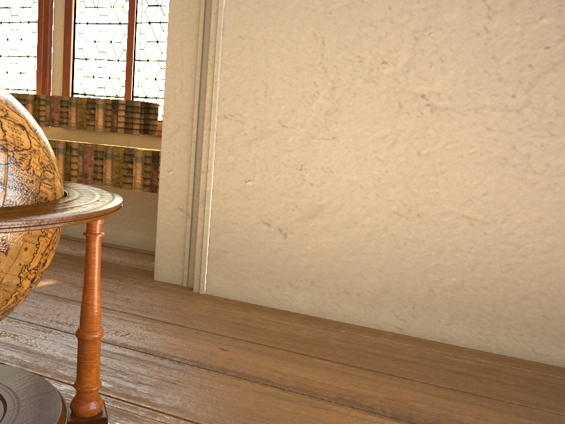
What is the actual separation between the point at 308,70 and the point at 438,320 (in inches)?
73.5

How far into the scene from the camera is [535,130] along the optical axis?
11.1ft

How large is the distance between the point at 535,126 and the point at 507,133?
16 centimetres

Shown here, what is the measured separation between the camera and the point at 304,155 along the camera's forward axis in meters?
3.92

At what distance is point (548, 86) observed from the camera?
10.9 ft

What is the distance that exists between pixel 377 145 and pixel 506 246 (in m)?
1.02

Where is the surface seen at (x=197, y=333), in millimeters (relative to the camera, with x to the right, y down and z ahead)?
(-519, 744, 3444)

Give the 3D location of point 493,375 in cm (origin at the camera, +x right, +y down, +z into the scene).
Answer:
(119, 92, 321)

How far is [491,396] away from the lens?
2.93 meters

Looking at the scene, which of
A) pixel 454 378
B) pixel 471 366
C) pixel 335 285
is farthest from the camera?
pixel 335 285

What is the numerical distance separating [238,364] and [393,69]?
2.07m

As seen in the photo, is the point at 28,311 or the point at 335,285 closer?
the point at 28,311

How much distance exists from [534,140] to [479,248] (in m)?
0.72

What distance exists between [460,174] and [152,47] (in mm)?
3289

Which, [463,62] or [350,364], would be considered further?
[463,62]

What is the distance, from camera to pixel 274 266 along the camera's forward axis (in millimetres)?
4079

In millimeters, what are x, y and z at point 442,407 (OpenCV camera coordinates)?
(772, 944, 2752)

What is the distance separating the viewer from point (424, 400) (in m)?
2.81

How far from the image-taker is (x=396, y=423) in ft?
8.36

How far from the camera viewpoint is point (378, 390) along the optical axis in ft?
9.42

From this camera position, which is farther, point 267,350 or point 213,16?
point 213,16

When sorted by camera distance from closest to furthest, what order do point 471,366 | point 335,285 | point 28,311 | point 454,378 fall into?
point 454,378
point 471,366
point 28,311
point 335,285

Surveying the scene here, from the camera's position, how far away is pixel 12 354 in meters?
2.89
